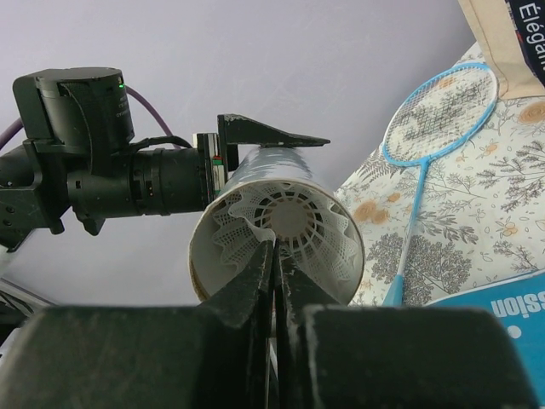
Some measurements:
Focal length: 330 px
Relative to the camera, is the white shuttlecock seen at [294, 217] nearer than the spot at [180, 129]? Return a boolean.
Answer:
True
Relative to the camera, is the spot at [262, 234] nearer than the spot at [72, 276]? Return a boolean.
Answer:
True
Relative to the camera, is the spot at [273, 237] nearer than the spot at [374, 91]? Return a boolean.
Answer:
True
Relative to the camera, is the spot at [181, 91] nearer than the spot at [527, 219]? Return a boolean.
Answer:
False
